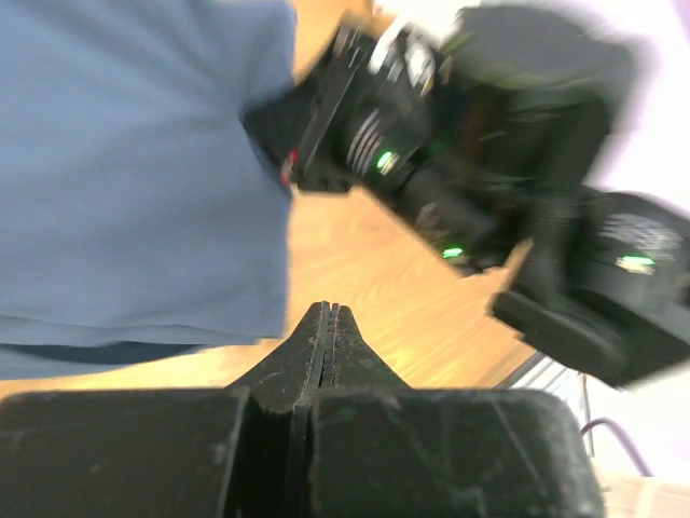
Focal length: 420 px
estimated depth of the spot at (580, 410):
29.1 inches
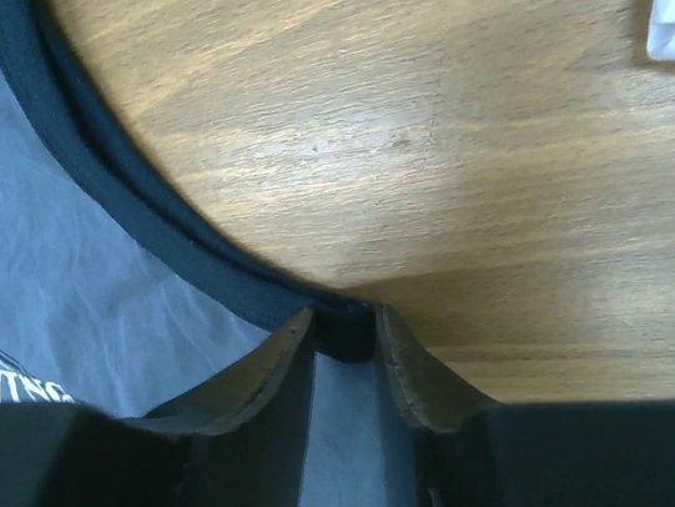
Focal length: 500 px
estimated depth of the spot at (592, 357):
5.1 inches
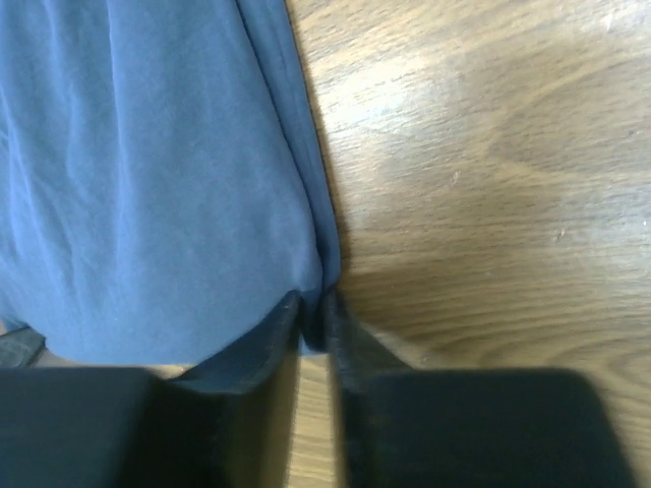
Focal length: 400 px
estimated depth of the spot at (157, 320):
6.8 inches
